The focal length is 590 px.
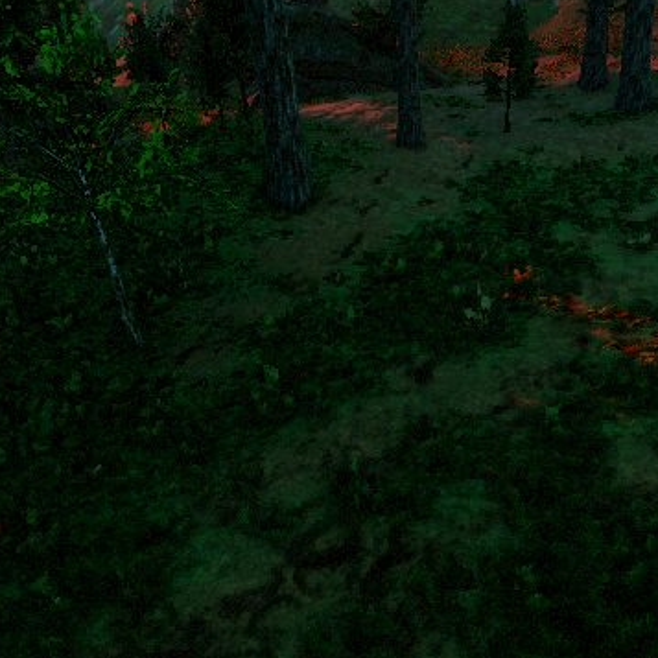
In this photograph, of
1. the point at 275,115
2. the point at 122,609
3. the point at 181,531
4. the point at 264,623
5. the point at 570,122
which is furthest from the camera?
the point at 570,122

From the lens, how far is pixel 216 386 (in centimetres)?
973

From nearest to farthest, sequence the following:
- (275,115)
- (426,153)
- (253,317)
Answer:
(253,317) < (275,115) < (426,153)

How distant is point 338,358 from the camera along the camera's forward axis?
10046mm

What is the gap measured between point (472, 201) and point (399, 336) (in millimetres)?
6531

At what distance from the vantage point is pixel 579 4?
36.3 metres

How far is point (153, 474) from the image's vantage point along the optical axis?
8022mm

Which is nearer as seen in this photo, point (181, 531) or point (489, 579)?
point (489, 579)

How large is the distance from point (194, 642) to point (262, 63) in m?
12.9

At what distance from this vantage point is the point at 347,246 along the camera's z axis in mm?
13630

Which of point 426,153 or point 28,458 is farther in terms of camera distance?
point 426,153

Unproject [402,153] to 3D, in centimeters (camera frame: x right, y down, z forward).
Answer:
(210, -514, 1847)

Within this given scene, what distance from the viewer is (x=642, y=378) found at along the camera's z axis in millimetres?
8099

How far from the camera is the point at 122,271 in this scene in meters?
13.1

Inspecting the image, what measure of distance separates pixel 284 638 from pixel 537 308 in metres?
7.24

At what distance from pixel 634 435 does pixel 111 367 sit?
8.11 meters

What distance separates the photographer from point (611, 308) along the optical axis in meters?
10.1

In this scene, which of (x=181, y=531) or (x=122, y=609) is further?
(x=181, y=531)

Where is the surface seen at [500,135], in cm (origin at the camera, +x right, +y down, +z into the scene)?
(546, -621, 2060)

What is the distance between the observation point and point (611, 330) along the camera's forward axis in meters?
9.55

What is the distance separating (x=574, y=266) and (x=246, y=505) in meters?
7.88

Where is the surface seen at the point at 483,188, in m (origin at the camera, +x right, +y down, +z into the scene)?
(3.95, -3.58, 16.34)

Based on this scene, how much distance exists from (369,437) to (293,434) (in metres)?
1.15
